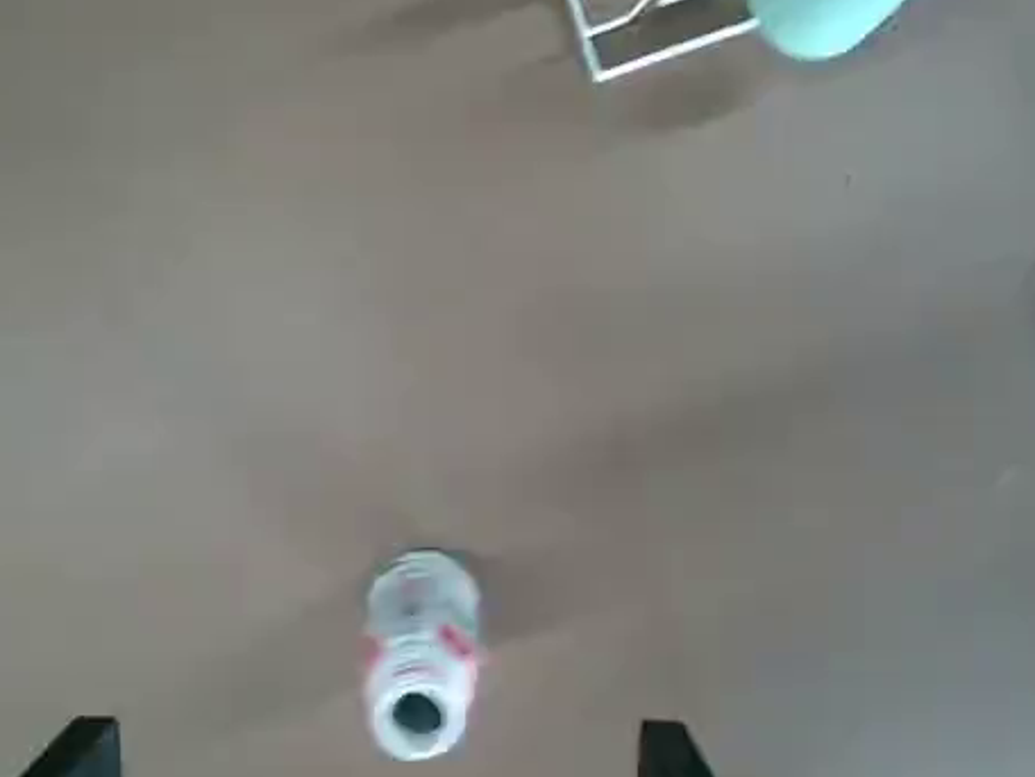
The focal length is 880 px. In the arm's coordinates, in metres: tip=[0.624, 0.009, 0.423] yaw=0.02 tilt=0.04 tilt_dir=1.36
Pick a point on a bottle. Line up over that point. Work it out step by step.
Bottle: pixel (423, 655)
Where the gripper would land: (426, 466)
Offset right in the image ≈ 0.000 m
Offset up in the image ≈ -0.075 m
Image right, in the arm's axes = (cos(yaw), sin(yaw)) = (cos(0.02), sin(0.02)) = (1.000, 0.020)
Image up, in the arm's axes = (-sin(yaw), cos(yaw)) = (-0.020, 1.000)
Move = offset right * image right + offset up * image up = 0.000 * (1.000, 0.020) + (-0.075) * (-0.020, 1.000) = (0.002, -0.075) m
New position = tip + move = (0.624, 0.009) + (0.002, -0.075) = (0.626, -0.066) m
Distance to move = sqrt(0.002^2 + (-0.075)^2) = 0.075 m
Lined up before the move (within 0.02 m)? 0.075 >= 0.02, so no
